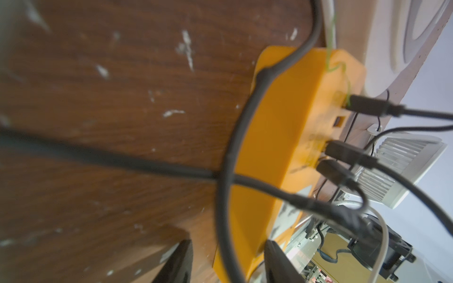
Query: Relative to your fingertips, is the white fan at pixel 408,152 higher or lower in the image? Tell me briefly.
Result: The white fan at pixel 408,152 is higher in the image.
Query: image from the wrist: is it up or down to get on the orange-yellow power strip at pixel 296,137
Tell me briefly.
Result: Move the hand up.
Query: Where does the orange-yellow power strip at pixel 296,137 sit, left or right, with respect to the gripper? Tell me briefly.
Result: Going by the photo, right.
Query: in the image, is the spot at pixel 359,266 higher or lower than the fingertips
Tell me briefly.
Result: In the image, the spot at pixel 359,266 appears lower than the fingertips.
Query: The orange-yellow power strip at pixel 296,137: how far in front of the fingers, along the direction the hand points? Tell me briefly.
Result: Approximately 0.7 centimetres.
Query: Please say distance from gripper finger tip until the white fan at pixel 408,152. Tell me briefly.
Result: The gap is 34.2 centimetres.
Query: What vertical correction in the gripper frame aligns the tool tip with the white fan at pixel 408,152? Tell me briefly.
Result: Go 3.0 centimetres down.
